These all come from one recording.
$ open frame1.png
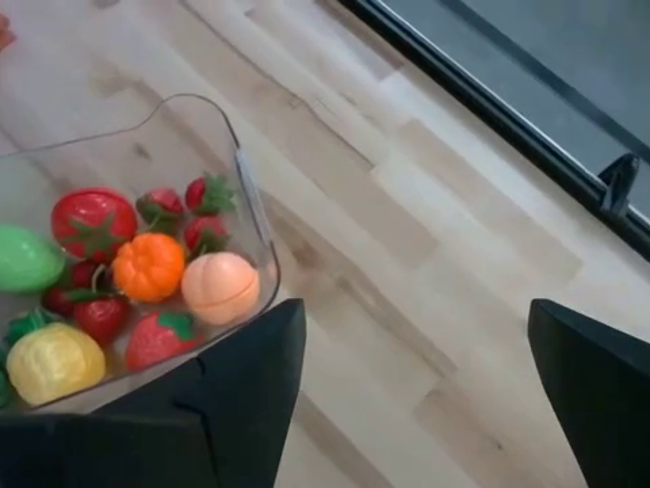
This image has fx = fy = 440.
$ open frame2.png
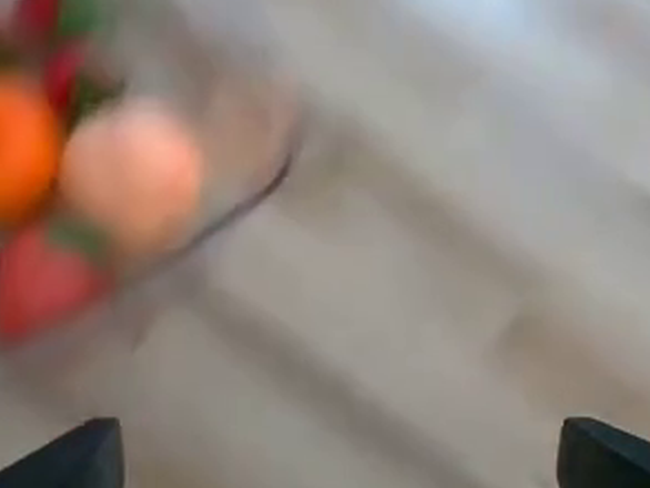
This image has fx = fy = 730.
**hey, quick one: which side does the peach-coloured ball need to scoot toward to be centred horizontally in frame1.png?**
right

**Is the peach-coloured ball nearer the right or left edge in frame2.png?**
left

